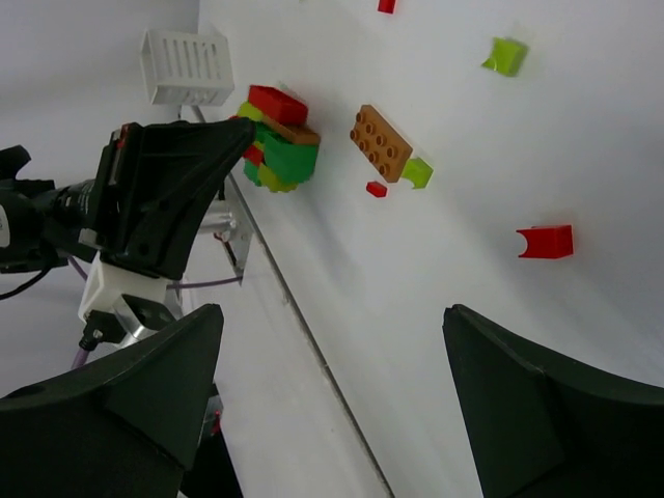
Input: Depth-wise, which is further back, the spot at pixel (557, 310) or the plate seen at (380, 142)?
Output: plate seen at (380, 142)
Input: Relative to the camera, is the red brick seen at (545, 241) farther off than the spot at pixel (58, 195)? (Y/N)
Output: N
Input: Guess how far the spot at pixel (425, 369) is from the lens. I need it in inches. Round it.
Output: 13
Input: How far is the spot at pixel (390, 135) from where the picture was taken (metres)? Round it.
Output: 0.31
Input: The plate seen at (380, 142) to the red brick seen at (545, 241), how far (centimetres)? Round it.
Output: 16
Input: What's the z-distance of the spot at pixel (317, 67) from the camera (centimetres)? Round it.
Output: 39
